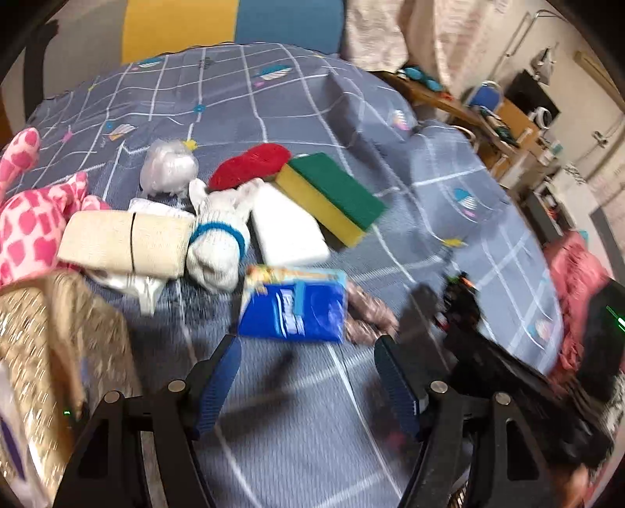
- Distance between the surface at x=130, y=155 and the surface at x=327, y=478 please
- 39.7 cm
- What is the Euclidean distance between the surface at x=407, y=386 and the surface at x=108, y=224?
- 19.7 cm
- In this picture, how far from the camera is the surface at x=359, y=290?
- 19.9 cm
